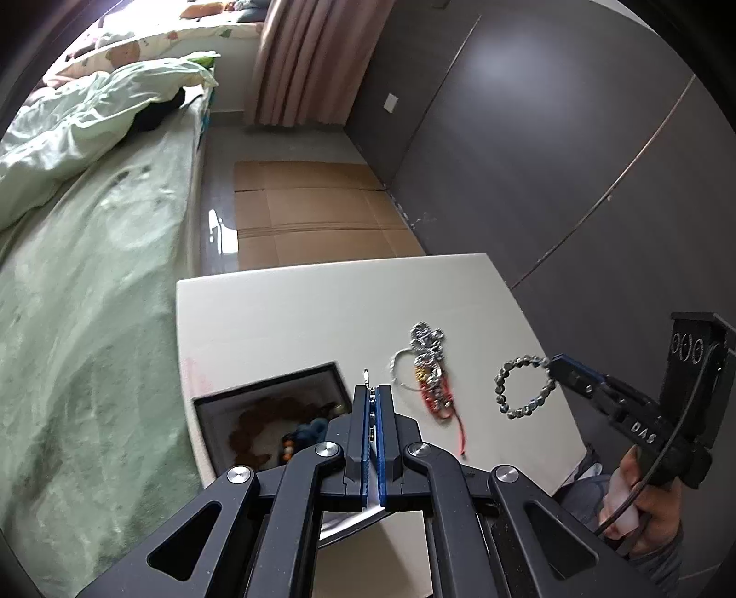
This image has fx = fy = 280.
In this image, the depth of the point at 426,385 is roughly twenty-seven centimetres.
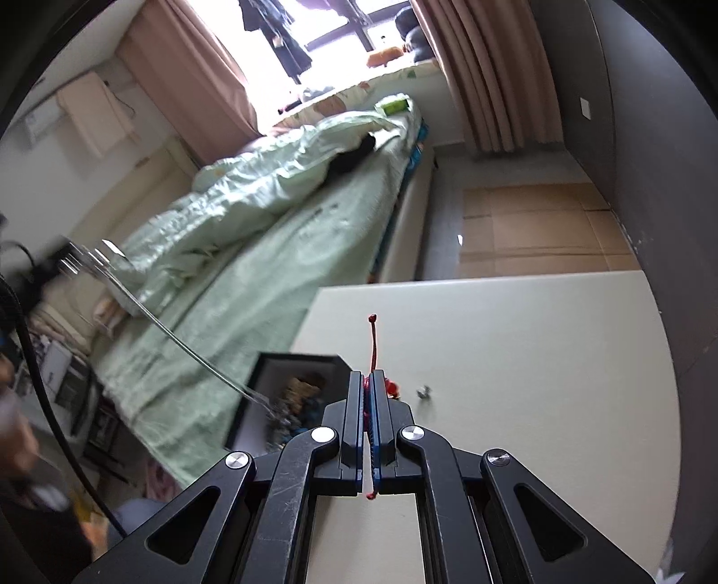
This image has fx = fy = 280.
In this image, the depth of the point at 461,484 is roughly six centimetres.
